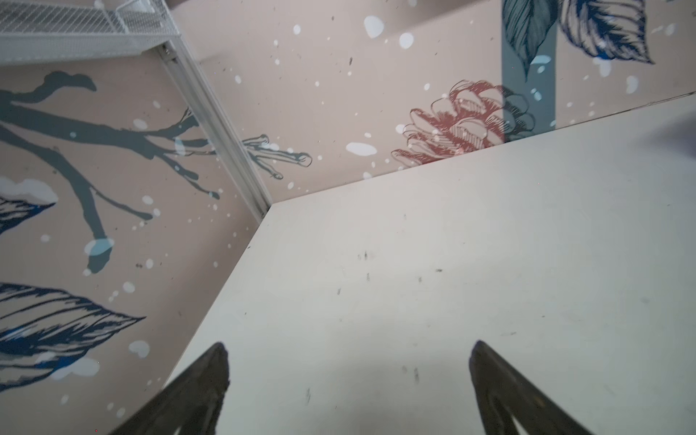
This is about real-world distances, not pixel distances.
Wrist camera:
distance from pixel 597,263 to pixel 279,311: 34.1cm
nearer item, pixel 534,344 vs pixel 287,82: Pixel 534,344
range to pixel 445,59: 43.7cm
range to pixel 79,181: 29.9cm
pixel 279,311/pixel 597,263 closer to camera: Pixel 597,263
